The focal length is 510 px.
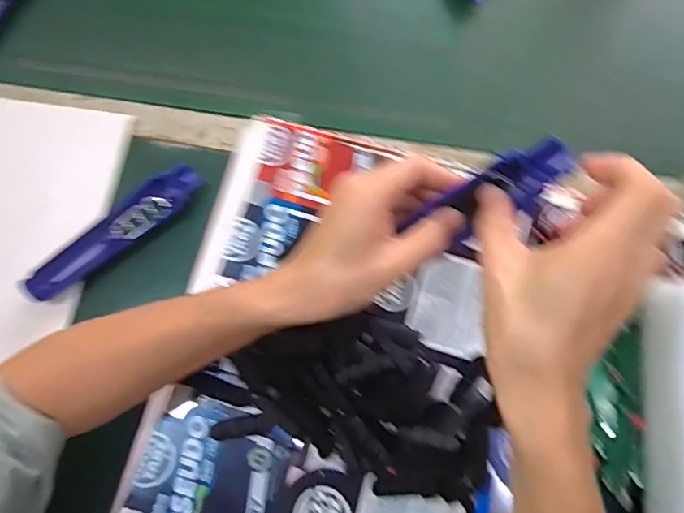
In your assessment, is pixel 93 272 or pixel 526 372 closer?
pixel 526 372

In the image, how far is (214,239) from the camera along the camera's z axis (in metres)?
0.464

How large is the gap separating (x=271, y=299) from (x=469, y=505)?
0.770 feet

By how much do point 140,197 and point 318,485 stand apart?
29.5cm

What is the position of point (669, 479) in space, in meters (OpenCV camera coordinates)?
(0.228, 0.154, 0.358)

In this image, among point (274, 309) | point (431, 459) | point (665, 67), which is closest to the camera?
point (274, 309)

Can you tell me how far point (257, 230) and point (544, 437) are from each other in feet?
0.961

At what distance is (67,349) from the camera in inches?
13.50

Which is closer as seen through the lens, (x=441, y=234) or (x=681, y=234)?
(x=441, y=234)

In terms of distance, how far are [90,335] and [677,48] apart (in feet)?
2.257

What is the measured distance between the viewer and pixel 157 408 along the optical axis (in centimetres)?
42.9

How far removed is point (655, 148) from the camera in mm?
578

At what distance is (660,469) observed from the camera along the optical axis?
36.7cm

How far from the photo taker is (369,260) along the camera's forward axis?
308 mm

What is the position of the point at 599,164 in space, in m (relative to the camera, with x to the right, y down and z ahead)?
(0.138, -0.050, 0.266)

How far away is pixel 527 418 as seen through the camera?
267 mm

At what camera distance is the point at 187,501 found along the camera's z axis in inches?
15.99

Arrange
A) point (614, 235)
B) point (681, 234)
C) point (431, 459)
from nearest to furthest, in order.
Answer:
point (614, 235), point (431, 459), point (681, 234)

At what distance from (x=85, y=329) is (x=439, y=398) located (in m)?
0.270

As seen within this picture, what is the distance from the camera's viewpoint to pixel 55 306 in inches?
18.01

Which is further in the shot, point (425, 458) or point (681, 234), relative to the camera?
point (681, 234)

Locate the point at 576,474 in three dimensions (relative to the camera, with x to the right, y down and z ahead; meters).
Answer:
(0.120, 0.111, 0.263)

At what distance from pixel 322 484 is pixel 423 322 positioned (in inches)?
6.03
